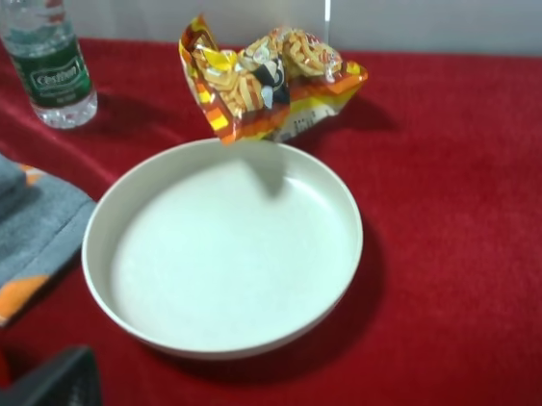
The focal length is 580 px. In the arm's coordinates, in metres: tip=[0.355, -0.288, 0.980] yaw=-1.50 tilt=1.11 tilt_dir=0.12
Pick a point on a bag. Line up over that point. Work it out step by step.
Bag: at (268, 79)
Spot straight below the gripper: below the picture
Offset right in the picture ≈ -0.050 m
Offset up in the picture ≈ 0.371 m
Picture right, in the arm's axes = (cos(yaw), sin(yaw)) = (cos(-1.50), sin(-1.50)) = (0.071, -0.997)
Picture up, in the arm's axes = (-sin(yaw), cos(yaw)) = (0.997, 0.071)
Move = offset right × picture right + offset up × picture up = -0.050 × (0.071, -0.997) + 0.371 × (0.997, 0.071) = (0.366, 0.076) m
Goal = tip + move = (0.355, -0.288) + (0.366, 0.076) = (0.721, -0.212) m
Distance to move = √(0.366² + 0.076²) = 0.374 m
Lined up before the move (within 0.02 m)? 0.374 ≥ 0.02, so no
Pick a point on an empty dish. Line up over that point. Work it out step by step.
Empty dish: at (347, 207)
Spot straight below the gripper: below the picture
Offset right in the picture ≈ 0.009 m
Offset up in the picture ≈ 0.264 m
Picture right, in the arm's axes = (cos(yaw), sin(yaw)) = (cos(-1.50), sin(-1.50)) = (0.071, -0.997)
Picture up, in the arm's axes = (-sin(yaw), cos(yaw)) = (0.997, 0.071)
Move = offset right × picture right + offset up × picture up = 0.009 × (0.071, -0.997) + 0.264 × (0.997, 0.071) = (0.264, 0.010) m
Goal = tip + move = (0.355, -0.288) + (0.264, 0.010) = (0.619, -0.278) m
Distance to move = √(0.264² + 0.010²) = 0.264 m
Lined up before the move (within 0.02 m)? 0.264 ≥ 0.02, so no
